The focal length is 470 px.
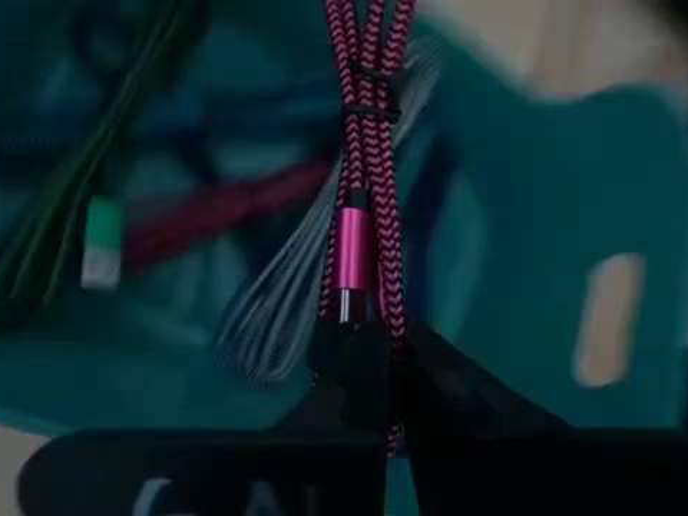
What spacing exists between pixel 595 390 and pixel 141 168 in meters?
0.216

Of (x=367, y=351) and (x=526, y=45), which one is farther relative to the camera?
(x=526, y=45)

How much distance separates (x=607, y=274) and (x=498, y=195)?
0.451 feet

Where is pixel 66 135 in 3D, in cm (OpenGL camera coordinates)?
(-10.9, 4.8, -18.4)

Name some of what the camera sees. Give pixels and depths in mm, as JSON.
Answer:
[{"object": "metallic magenta plug", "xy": [350, 265], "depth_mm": 100}]

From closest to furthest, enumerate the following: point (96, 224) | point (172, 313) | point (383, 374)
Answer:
point (383, 374)
point (96, 224)
point (172, 313)

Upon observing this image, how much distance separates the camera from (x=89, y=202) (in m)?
0.180

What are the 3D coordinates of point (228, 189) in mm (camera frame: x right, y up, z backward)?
(-51, 30, -209)

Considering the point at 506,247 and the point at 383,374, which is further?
the point at 506,247

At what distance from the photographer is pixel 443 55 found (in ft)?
0.683

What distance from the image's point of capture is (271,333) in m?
0.218

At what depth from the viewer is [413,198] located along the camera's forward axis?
254mm

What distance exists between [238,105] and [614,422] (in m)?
0.212

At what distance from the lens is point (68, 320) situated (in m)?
0.182

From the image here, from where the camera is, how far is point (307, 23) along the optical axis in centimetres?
21.4

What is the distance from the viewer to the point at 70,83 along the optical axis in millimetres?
192

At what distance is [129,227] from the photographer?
0.196m

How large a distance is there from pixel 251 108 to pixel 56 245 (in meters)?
0.104
